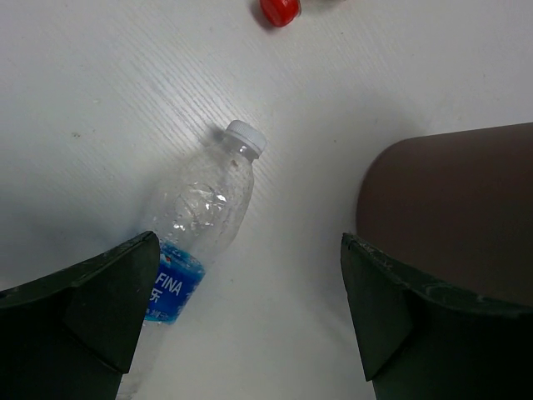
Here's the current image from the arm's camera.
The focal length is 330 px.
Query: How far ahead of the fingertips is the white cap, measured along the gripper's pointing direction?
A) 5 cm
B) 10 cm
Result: B) 10 cm
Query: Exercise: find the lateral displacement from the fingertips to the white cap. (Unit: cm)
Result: 1 cm left.
